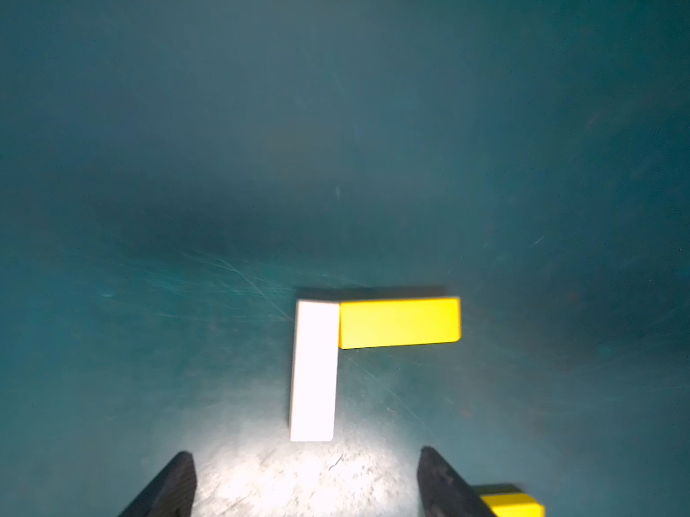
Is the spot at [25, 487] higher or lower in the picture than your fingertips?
lower
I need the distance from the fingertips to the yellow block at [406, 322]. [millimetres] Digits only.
136
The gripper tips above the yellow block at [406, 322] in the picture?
no
